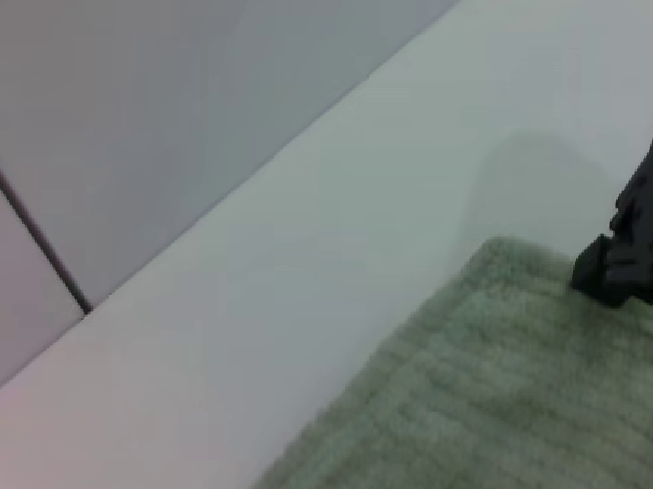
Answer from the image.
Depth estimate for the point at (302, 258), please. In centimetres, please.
It's 40.2 cm away.
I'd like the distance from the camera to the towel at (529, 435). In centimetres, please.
That's 31.1 cm.
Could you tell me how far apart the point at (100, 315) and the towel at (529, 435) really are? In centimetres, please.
About 20.0 cm apart.
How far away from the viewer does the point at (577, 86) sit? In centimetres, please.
The depth is 43.8 cm.
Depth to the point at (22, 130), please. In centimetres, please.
The depth is 34.7 cm.
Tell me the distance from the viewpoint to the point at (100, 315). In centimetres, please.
41.0 cm from the camera.
